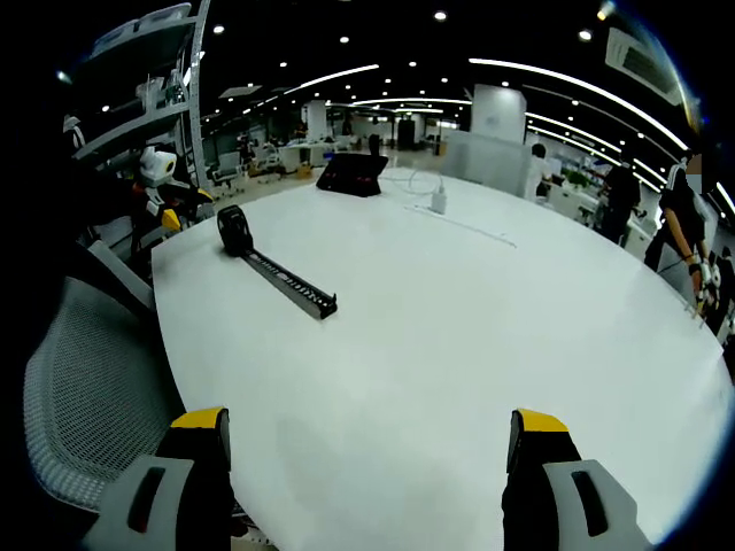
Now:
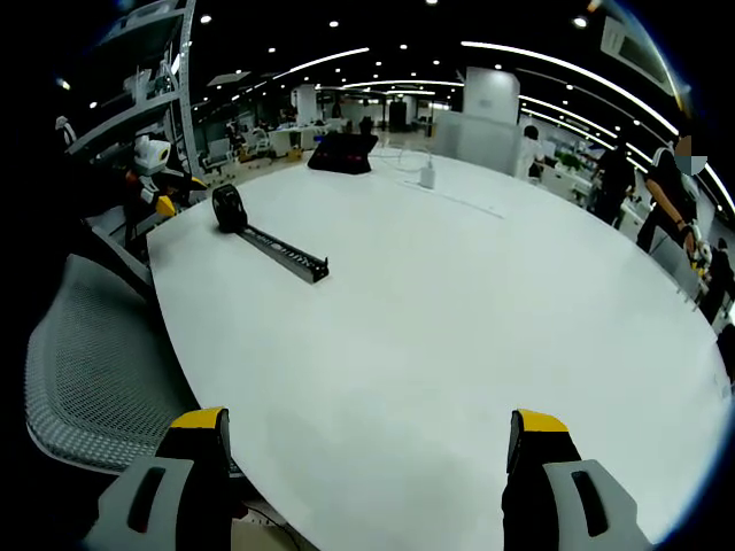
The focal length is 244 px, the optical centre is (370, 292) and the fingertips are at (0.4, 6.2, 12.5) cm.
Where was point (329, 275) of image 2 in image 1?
[337, 312]
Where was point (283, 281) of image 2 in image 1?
[288, 314]
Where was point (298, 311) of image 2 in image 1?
[303, 345]
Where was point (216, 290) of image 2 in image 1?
[219, 319]
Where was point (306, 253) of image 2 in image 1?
[313, 286]
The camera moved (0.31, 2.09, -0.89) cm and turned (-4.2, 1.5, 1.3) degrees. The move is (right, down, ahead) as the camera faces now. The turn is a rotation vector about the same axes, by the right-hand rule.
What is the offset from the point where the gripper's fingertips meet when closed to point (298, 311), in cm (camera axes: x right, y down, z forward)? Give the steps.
Same point in image 1: (303, 345)
Lens distortion: too large to triangulate
Depth: about 24.5 cm
Right of the camera: about -7.6 cm
Down from the camera: about 1.9 cm
From the fingertips = (right, down, depth) - fingertips = (-7.6, 1.9, 24.5) - (0.4, 6.2, 12.5) = (-8.0, -4.3, 12.0) cm
Between the fingers? no
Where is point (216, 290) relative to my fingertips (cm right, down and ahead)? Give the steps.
Same point in image 1: (219, 319)
Lens distortion: too large to triangulate
Depth: about 26.9 cm
Right of the camera: about -19.9 cm
Down from the camera: about -0.3 cm
From the fingertips = (right, down, depth) - fingertips = (-19.9, -0.3, 26.9) - (0.4, 6.2, 12.5) = (-20.3, -6.5, 14.4) cm
Between the fingers? no
